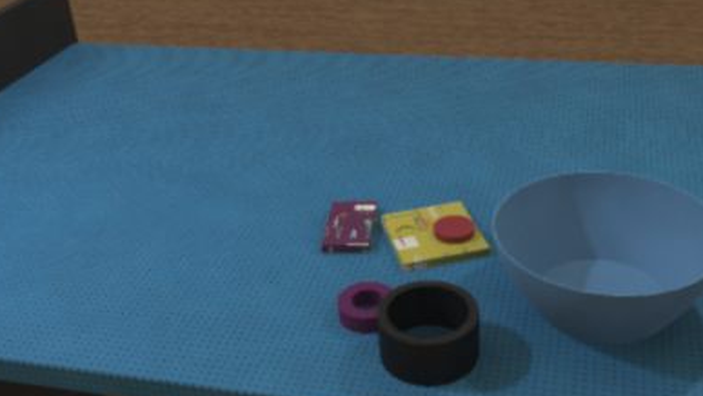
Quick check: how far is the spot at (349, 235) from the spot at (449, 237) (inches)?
Approximately 4.5 inches
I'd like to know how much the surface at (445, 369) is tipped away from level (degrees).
Approximately 90 degrees
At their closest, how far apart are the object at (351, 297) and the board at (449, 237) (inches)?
Approximately 1.9 inches
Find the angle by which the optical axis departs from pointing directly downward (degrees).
Approximately 60 degrees
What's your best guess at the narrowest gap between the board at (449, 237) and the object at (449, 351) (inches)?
Approximately 3.3 inches
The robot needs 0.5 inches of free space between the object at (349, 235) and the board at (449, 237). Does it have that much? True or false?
False
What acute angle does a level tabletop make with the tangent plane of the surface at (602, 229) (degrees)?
Approximately 59 degrees
